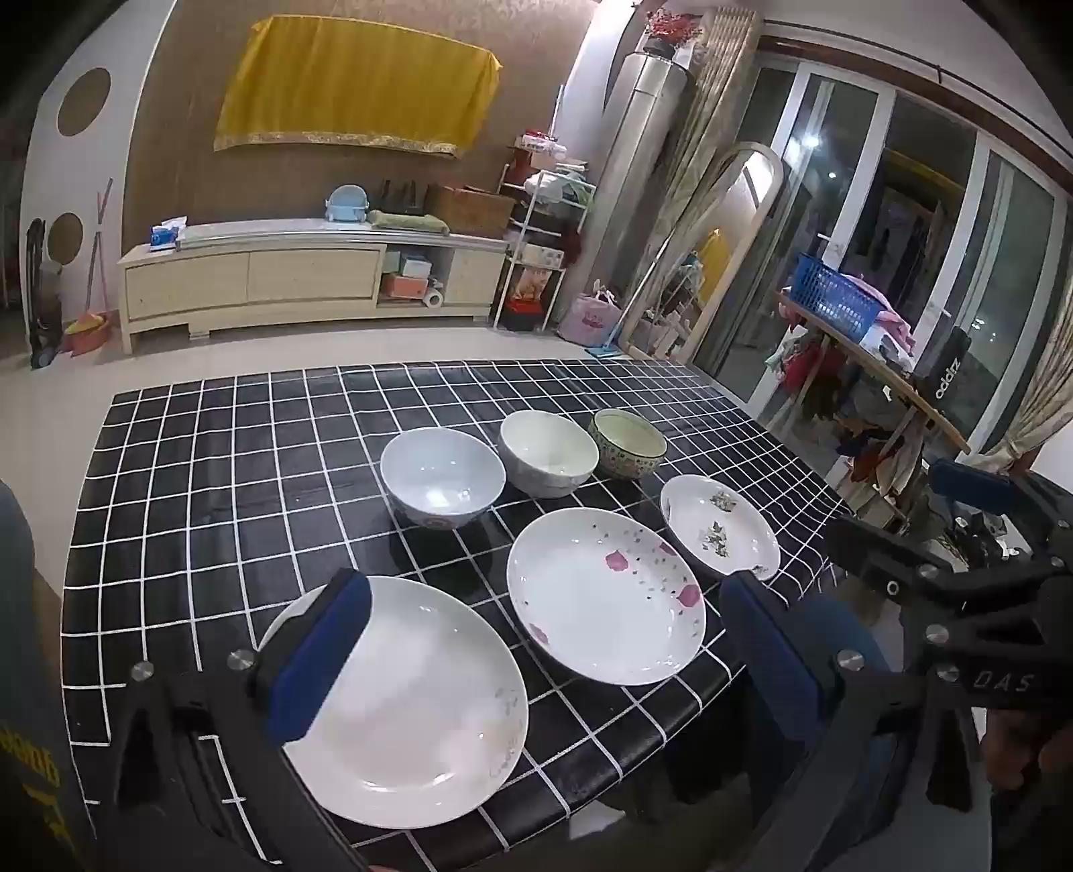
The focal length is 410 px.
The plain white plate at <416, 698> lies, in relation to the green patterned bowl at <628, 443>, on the left side of it in the image.
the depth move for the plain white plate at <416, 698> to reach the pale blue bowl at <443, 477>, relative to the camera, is farther
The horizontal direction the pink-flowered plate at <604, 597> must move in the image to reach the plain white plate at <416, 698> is left.
